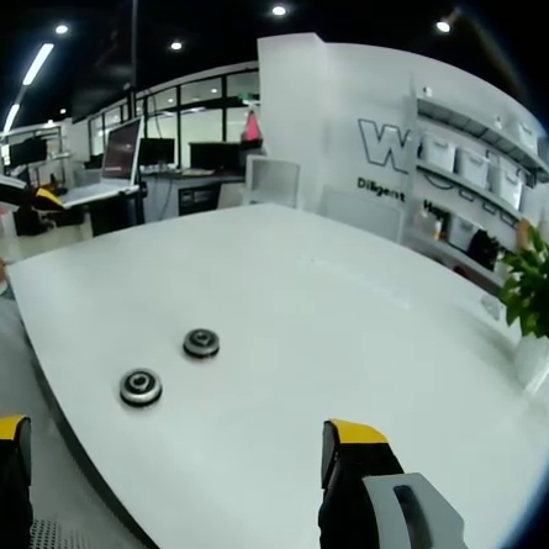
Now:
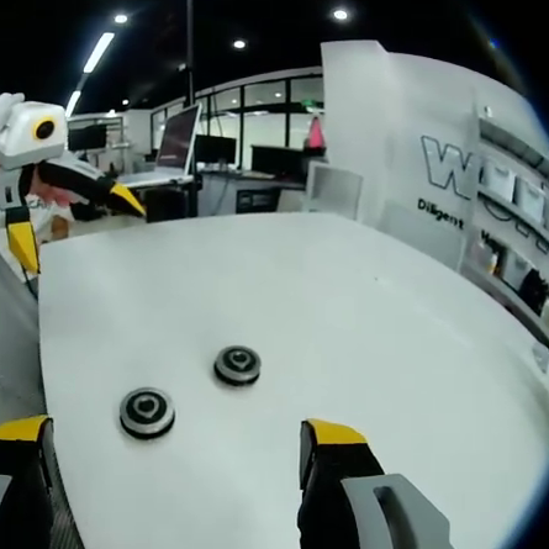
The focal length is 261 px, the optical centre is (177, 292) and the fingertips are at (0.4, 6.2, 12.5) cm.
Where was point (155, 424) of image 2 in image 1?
[148, 394]
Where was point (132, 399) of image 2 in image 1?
[128, 377]
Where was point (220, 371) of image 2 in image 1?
[187, 349]
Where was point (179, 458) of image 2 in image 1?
[171, 416]
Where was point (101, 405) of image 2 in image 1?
[101, 388]
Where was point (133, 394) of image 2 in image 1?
[128, 374]
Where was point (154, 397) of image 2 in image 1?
[145, 375]
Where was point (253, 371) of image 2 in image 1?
[214, 346]
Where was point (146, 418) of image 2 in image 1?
[140, 390]
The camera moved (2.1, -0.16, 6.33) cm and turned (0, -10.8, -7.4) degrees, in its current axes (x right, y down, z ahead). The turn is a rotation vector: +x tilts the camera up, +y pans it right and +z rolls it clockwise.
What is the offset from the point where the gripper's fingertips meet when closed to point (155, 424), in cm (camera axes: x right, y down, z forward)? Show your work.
Match in image 1: (148, 394)
Lens distortion: too large to triangulate
Depth ≈ 16.8 cm
Right of the camera ≈ -1.6 cm
Down from the camera ≈ 9.3 cm
From the fingertips = (right, down, depth) − fingertips = (-1.6, 9.3, 16.8) − (0.4, 6.2, 12.5) = (-2.0, 3.1, 4.3) cm
Between the fingers? no
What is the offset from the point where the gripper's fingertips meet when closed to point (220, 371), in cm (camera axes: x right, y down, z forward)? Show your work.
Match in image 1: (187, 349)
Lens distortion: too large to triangulate
Depth ≈ 22.0 cm
Right of the camera ≈ 3.8 cm
Down from the camera ≈ 7.0 cm
From the fingertips = (right, down, depth) − fingertips = (3.8, 7.0, 22.0) − (0.4, 6.2, 12.5) = (3.4, 0.8, 9.5) cm
Between the fingers? no
